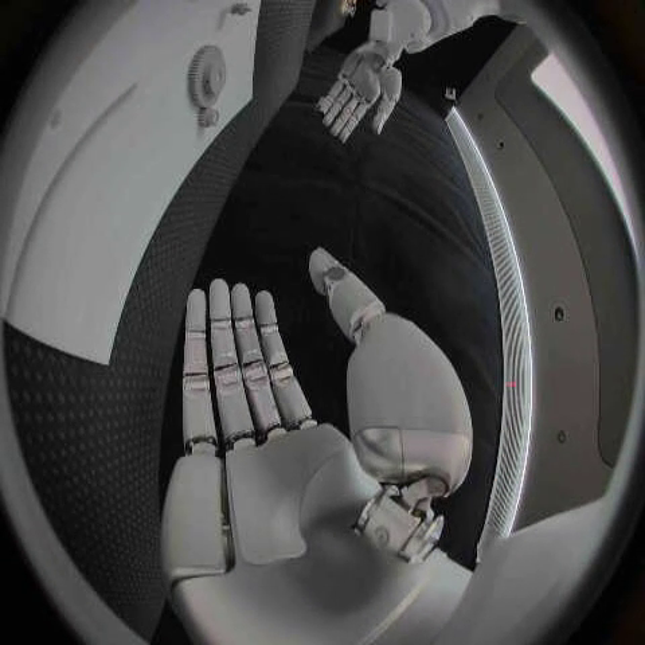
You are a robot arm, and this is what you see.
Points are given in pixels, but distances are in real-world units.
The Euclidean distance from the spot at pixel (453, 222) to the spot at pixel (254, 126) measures 1.313 m.
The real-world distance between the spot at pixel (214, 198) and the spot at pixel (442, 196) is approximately 1.484 m.
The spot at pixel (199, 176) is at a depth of 0.188 m.
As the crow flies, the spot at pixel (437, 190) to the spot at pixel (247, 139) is 1.374 m.
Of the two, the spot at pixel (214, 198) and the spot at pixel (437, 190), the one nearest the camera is the spot at pixel (214, 198).
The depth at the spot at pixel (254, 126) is 0.295 m.
